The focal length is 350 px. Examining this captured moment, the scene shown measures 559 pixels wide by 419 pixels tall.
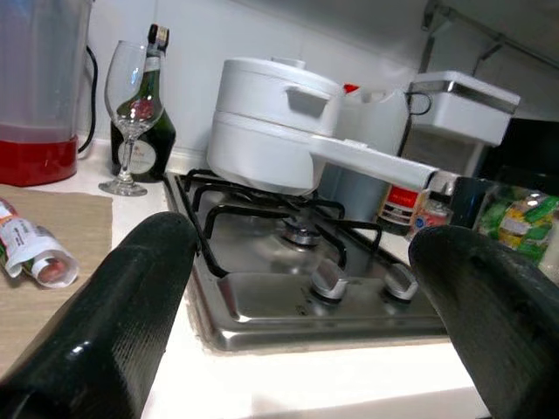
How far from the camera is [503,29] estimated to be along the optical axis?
83.4 cm

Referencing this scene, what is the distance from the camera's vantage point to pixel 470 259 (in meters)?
0.075

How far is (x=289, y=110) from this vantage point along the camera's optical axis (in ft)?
1.539

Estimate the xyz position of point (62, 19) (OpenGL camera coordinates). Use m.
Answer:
(-0.247, 0.218, -0.403)

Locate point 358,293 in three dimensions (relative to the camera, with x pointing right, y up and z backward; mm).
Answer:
(69, -73, -298)

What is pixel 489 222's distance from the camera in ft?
1.752

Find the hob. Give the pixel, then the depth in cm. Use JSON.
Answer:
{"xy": [305, 262], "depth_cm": 35.7}

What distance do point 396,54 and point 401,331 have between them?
68.4 cm

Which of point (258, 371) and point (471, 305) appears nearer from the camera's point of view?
point (471, 305)

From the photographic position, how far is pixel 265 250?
14.23 inches

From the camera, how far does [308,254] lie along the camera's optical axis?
37.8 centimetres

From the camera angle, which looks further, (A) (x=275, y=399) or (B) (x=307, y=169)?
(B) (x=307, y=169)

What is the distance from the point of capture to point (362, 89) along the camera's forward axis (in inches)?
26.28

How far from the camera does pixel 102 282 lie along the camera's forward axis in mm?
62

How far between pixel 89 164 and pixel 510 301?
2.048ft

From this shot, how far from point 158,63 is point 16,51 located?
0.188m

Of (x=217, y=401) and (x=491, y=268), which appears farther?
(x=217, y=401)

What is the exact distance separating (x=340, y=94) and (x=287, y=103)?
0.079 metres
